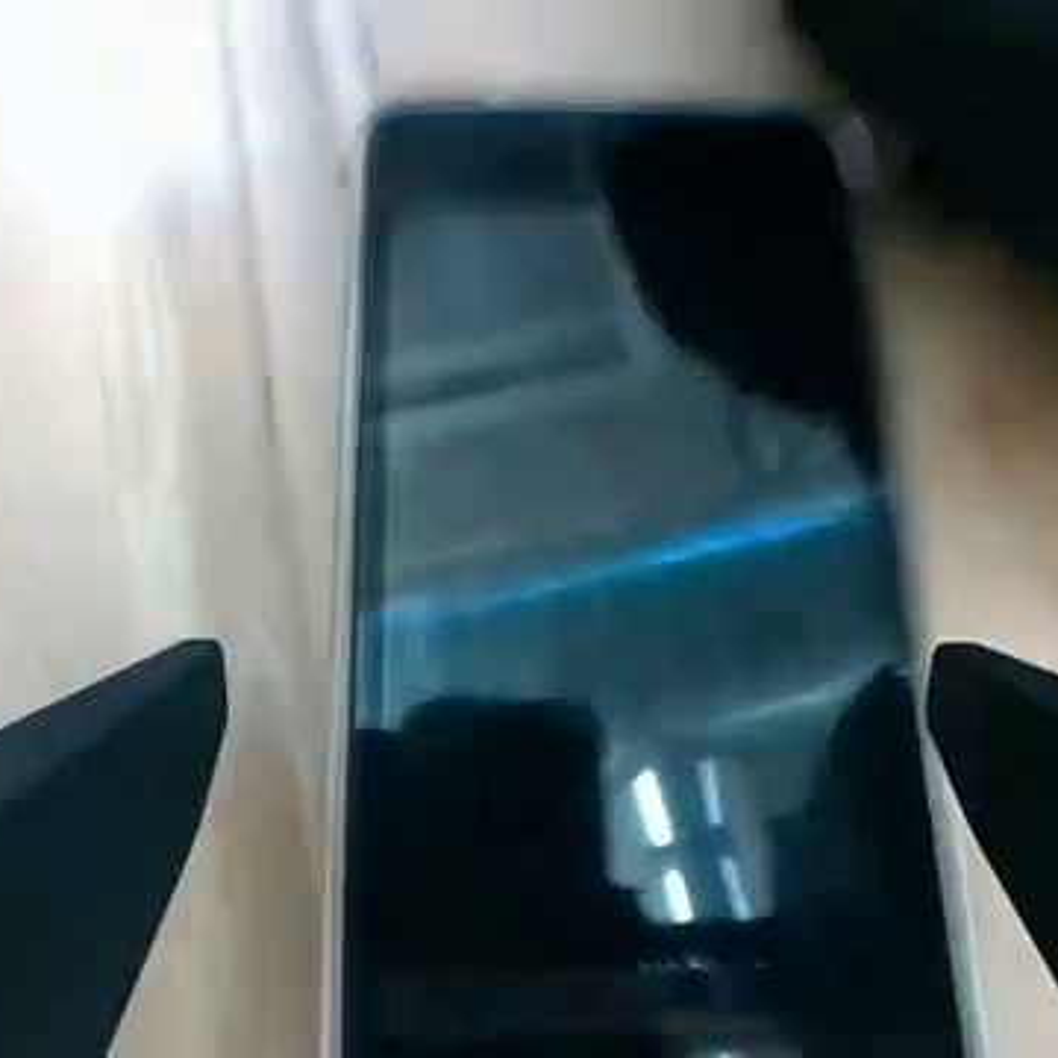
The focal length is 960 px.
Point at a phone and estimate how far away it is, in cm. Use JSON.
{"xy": [642, 880], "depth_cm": 11.8}
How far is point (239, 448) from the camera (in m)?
0.134
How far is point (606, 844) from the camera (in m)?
0.119
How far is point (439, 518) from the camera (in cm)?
12.9
